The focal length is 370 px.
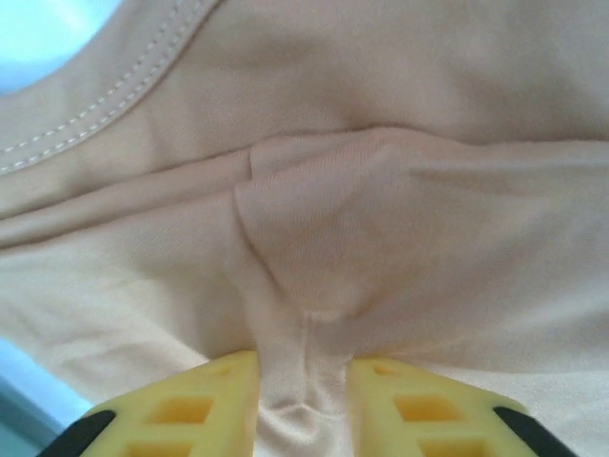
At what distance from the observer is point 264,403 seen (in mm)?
106

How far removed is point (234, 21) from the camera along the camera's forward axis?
2.61 inches

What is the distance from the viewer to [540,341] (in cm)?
9.1

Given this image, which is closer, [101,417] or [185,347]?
[101,417]

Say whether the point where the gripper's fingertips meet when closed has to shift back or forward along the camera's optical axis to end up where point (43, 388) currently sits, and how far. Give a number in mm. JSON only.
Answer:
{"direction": "forward", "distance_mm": 18}

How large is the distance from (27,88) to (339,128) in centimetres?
6.2

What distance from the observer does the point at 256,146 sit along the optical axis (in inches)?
2.98

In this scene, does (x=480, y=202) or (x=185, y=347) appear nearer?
(x=480, y=202)

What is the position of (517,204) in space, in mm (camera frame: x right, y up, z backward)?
(45, 5, -77)

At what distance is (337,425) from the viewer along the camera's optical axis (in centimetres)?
10.8

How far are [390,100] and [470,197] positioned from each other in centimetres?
2.6

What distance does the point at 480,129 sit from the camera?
0.232 feet

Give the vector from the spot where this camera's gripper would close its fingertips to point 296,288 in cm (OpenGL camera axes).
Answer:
(-0.1, 2.1, 0.3)

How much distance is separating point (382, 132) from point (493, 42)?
2.4cm

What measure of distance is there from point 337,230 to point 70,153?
60 millimetres

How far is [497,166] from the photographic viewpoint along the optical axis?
7.4cm

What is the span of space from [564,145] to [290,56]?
2.16 inches

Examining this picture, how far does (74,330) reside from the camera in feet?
0.33

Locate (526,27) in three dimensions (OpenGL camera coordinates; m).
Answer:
(0.039, 0.035, -0.063)

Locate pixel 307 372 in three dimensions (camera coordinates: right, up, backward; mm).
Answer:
(2, -39, -101)

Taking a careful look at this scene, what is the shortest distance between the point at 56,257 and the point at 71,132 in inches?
1.22

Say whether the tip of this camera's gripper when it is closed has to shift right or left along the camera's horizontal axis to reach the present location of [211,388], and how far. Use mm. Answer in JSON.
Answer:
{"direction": "left", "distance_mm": 18}

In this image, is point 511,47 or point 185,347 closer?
point 511,47

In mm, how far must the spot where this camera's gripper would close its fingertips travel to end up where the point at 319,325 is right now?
12

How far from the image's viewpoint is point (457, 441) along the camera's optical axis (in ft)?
0.19
